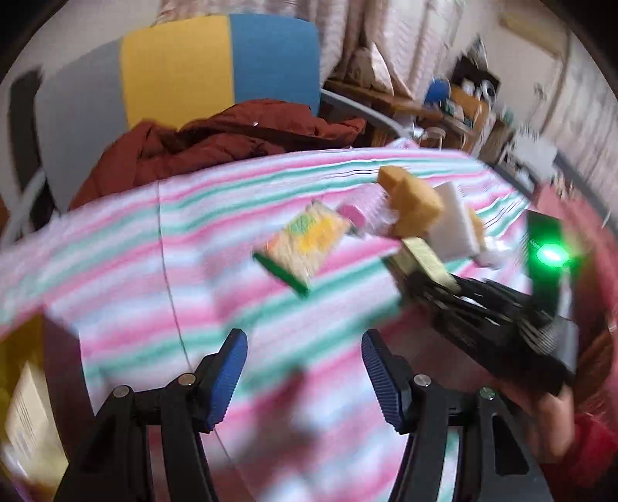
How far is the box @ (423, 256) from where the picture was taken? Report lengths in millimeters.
205 millimeters
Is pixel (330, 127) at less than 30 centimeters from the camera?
no
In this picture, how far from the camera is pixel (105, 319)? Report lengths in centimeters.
15.3 centimeters
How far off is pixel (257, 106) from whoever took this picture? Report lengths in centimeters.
41.7 centimeters
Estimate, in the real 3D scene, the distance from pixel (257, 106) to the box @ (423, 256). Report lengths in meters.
0.453 meters
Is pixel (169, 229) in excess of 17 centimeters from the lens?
yes
